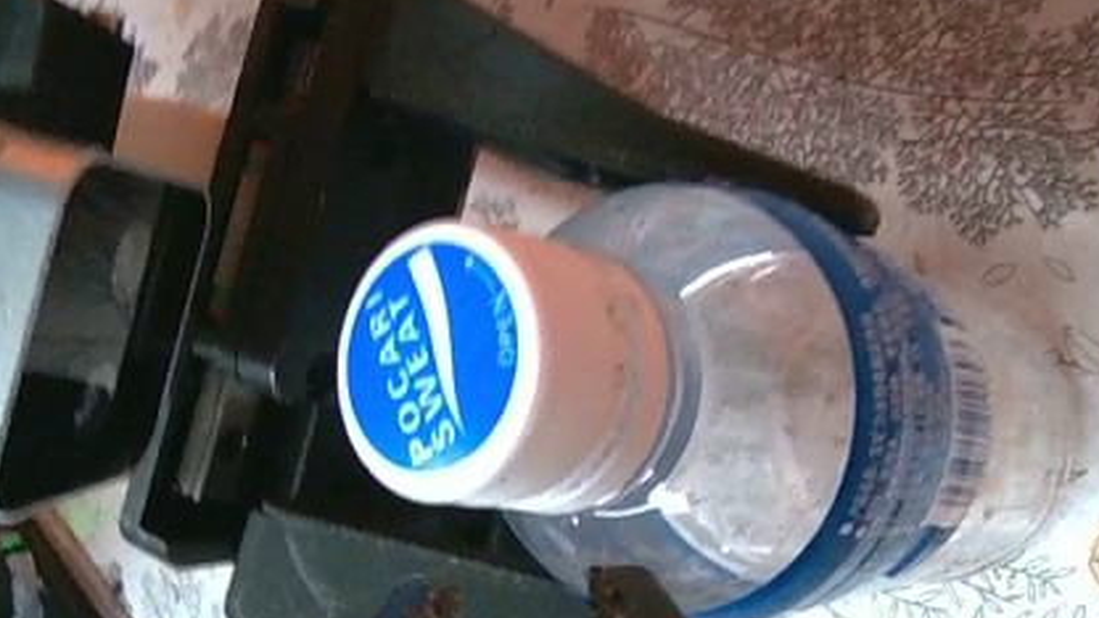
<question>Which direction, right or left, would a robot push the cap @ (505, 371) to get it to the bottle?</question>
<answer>right</answer>
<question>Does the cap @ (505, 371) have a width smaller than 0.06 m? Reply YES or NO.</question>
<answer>YES</answer>
